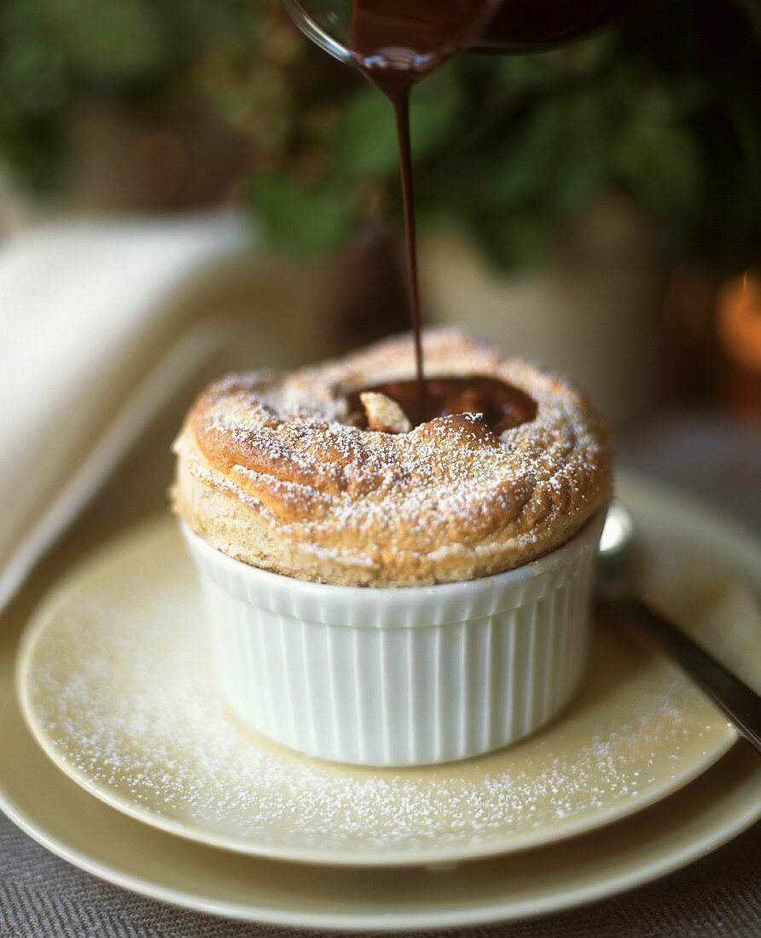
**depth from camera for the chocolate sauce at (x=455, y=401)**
34.3 cm

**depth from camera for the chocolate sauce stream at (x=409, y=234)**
33.9 cm

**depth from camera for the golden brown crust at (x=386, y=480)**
31.4 cm

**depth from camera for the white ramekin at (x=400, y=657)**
31.8 cm

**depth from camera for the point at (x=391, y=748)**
32.4 cm

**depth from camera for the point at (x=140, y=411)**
47.2 cm

